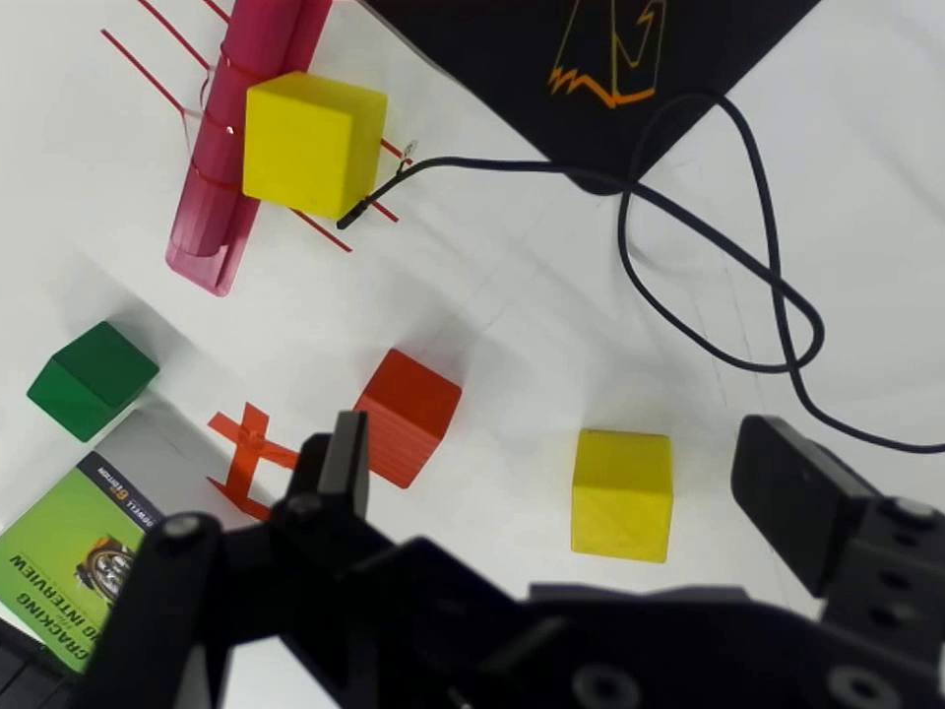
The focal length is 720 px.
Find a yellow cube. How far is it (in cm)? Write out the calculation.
Pixel: (623, 494)
Edges: (617, 557), (627, 433)
Span in pixels = √((627 − 617)² + (557 − 433)²) = 124 px
Physical span ≈ 6.8 cm
Distance from the camera = focal length × physical span ÷ span in pixels = 720 × 6.8 ÷ 124 = 39.5 cm
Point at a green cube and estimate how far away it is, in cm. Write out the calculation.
Pixel: (92, 380)
Edges: (55, 420), (127, 340)
Span in pixels = √((127 − 55)² + (420 − 340)²) = 108 px
Physical span ≈ 7.2 cm
Distance from the camera = focal length × physical span ÷ span in pixels = 720 × 7.2 ÷ 108 = 48.0 cm
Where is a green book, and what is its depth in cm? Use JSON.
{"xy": [62, 561], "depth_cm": 59.4}
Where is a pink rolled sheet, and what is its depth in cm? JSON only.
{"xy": [226, 149], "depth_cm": 36.9}
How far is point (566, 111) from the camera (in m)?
0.327
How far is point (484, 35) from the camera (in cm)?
32.1
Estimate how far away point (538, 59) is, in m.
0.319
